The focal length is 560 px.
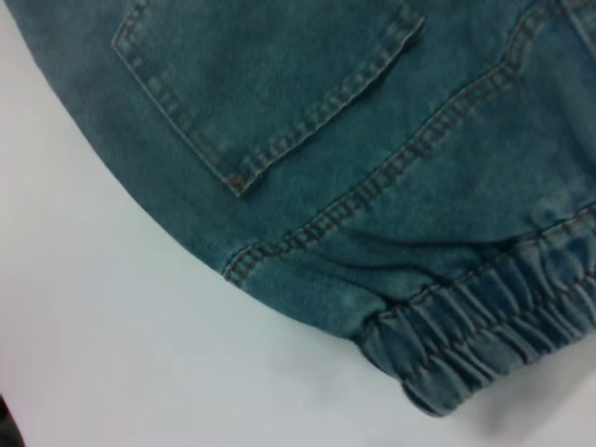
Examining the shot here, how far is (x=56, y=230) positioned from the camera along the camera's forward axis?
11.63 inches

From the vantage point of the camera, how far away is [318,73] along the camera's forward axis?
28.6cm

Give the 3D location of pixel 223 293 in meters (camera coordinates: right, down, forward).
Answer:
(-0.038, 0.033, 0.270)

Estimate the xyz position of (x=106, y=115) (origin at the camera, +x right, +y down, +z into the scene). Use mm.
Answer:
(-106, -59, 306)

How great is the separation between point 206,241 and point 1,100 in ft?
0.497

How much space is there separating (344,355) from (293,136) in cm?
10.9

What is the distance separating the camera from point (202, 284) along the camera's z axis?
27.4cm

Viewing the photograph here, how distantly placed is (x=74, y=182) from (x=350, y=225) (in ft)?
0.494

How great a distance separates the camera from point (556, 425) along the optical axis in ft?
0.750

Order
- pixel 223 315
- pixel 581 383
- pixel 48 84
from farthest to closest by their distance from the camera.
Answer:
pixel 48 84, pixel 223 315, pixel 581 383

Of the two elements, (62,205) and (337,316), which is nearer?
(337,316)

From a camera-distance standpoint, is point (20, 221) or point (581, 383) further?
point (20, 221)

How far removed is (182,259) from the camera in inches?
10.97

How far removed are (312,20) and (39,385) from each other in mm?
228

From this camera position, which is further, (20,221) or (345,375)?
(20,221)

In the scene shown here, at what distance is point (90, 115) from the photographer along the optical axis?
1.009 feet

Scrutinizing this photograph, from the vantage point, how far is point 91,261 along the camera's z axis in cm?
28.8

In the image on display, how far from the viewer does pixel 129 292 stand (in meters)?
0.280

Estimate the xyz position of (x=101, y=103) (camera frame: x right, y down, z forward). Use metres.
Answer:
(-0.110, -0.066, 0.308)

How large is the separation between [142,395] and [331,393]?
0.090m

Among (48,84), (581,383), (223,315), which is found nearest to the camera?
(581,383)

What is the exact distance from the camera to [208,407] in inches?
10.21

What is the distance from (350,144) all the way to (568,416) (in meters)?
0.150
